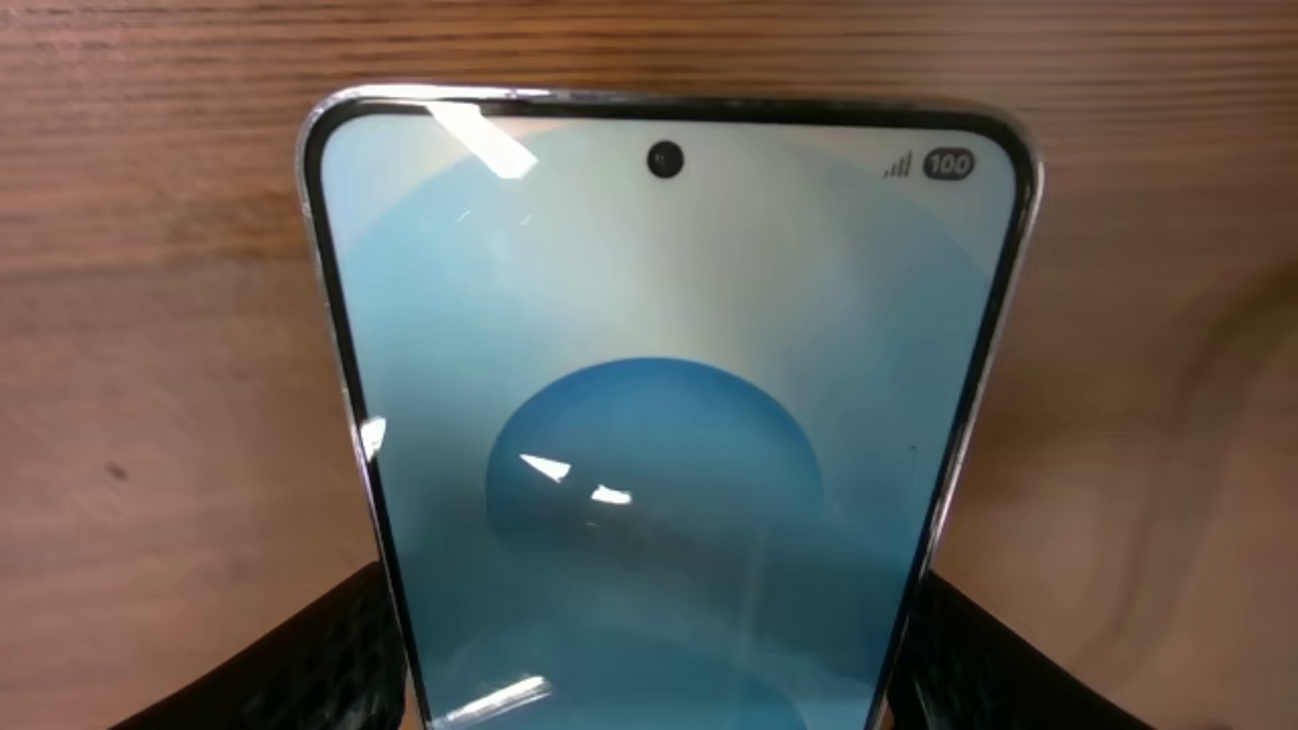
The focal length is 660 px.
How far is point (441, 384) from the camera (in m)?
0.07
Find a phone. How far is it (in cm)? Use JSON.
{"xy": [670, 290], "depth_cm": 6.7}
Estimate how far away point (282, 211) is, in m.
0.13
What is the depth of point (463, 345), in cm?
7.1
